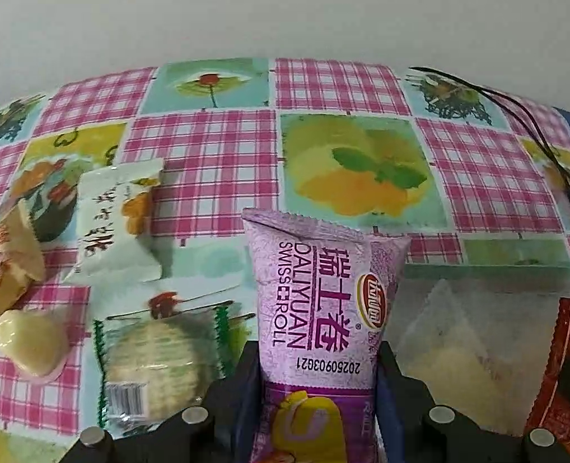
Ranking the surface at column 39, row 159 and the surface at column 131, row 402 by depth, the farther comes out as the surface at column 39, row 159.
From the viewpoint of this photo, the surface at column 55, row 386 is 15.5cm away.
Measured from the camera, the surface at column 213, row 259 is 20.5cm away.
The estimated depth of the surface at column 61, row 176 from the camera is 23.7cm.
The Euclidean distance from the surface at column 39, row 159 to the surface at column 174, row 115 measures 13.3cm.
